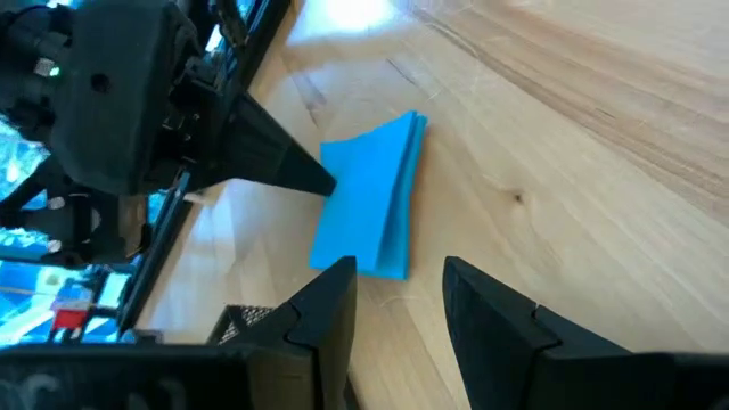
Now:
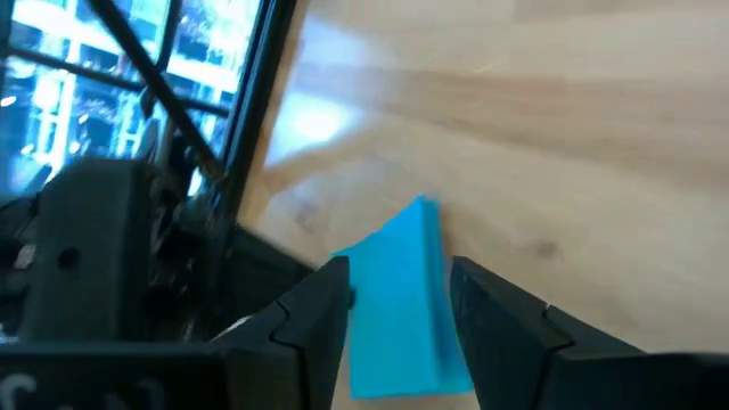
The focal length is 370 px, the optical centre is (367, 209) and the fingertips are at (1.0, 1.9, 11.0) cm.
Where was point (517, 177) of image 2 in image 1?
[513, 123]
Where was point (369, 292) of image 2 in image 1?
[345, 185]
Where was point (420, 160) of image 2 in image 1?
[433, 80]
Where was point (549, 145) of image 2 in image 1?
[552, 102]
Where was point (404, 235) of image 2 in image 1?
[389, 141]
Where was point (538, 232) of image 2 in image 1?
[513, 178]
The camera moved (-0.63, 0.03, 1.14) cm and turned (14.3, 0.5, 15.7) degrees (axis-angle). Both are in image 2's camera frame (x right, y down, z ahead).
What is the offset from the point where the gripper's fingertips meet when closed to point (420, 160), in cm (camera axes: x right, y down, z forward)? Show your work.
In image 1: (433, 80)
Lens distortion: small
With the camera's turn undone = (433, 80) rotated by (-14.3, -0.5, -15.7) degrees = (403, 165)
Disparity in x = 403 - 420 = -17 px
Pixels from centre = 403 - 367 = 36 px
Depth = (focal length × move right - pixels from centre × move ahead) / disparity = (370 × (-0.63) - 36 × 1.14) / (-17) = (-233.1 - 41.04) / (-17) = -274.14 / (-17) = 16.1 cm
Right of the camera = (x - centre x) × depth / focal length = (420 - 367) × 16.1 / 370 = 2.3 cm
Down from the camera = (y - centre y) × depth / focal length = (160 - 209) × 16.1 / 370 = -2.1 cm
From the fingertips = (right, down, depth) - fingertips = (2.3, -2.1, 16.1) - (1.0, 1.9, 11.0) = (1.3, -4.0, 5.1) cm
Between the fingers? no
